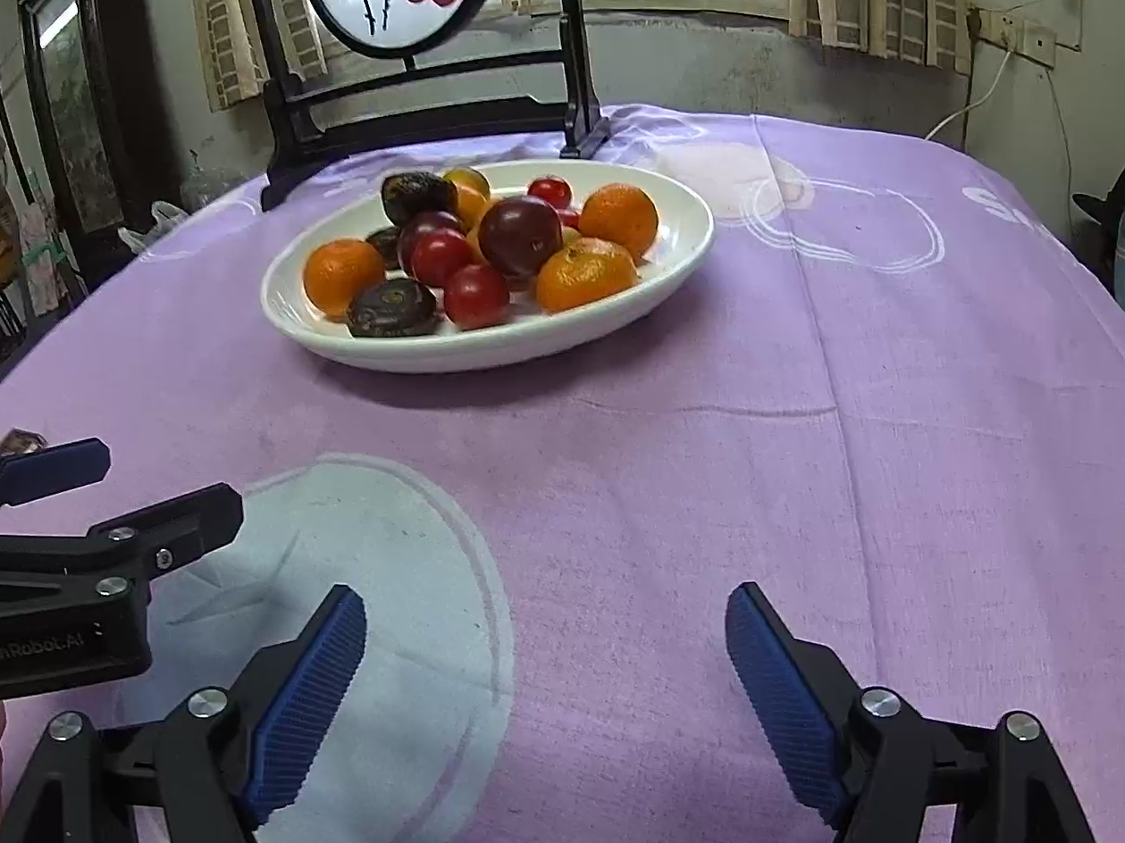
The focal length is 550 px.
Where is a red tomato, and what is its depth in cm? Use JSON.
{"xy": [477, 295], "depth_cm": 23.7}
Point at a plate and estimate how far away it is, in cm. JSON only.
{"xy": [532, 330], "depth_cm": 19.8}
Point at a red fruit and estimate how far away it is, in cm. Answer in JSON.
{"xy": [442, 250], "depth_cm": 24.8}
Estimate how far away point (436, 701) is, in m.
0.141
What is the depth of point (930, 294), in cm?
24.7
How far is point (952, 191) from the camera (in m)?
0.339
